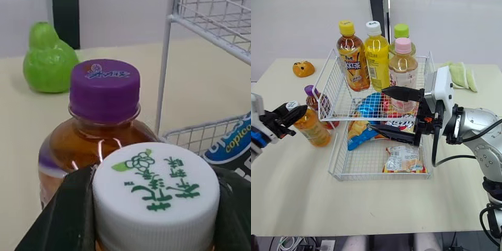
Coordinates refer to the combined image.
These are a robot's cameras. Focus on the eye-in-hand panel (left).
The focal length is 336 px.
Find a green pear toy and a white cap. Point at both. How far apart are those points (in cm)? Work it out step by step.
Green pear toy: pixel (47, 57), depth ≈ 42.1 cm
White cap: pixel (157, 197), depth ≈ 7.6 cm
Difference in the image plane ≈ 15.3 cm
Depth difference = 42.1 − 7.6 = 34.5 cm
Straight-line distance = √(difference in the image plane² + depth difference²) = √(15.3² + 34.5²) = 37.7 cm
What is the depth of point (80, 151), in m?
0.14
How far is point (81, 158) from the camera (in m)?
0.13
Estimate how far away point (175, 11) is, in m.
0.22
